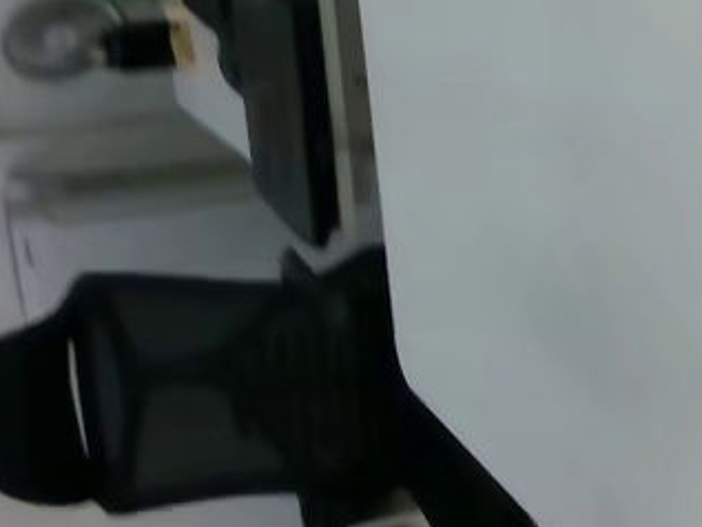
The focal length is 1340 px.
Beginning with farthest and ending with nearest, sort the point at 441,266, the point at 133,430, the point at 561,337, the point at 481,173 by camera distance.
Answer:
the point at 133,430, the point at 441,266, the point at 481,173, the point at 561,337

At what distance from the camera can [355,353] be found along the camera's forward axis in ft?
6.649

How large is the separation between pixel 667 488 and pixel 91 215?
2441 mm

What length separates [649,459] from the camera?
1.709 ft

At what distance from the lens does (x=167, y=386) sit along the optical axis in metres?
2.179

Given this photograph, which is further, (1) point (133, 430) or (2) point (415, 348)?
(1) point (133, 430)

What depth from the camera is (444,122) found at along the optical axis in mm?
706

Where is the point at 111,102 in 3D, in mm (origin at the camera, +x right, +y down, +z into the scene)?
(-497, -337, 2882)

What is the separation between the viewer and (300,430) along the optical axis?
217.4cm

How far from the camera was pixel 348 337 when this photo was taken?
2026mm

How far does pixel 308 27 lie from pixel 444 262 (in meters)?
0.564

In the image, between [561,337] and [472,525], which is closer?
[561,337]

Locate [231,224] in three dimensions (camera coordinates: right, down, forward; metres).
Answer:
(-0.255, -0.084, 2.925)

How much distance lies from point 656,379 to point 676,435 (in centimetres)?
2.2

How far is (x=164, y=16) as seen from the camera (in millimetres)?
2327

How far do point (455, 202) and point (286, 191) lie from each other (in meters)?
0.697

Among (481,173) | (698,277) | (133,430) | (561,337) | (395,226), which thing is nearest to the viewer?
(698,277)

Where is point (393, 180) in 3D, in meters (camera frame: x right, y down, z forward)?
(0.026, -0.051, 0.826)

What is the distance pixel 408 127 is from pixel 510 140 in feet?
0.551

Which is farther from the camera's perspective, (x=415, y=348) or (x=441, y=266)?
(x=415, y=348)

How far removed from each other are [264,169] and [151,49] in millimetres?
868

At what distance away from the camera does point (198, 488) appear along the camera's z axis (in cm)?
220.2

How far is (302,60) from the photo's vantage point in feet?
4.154
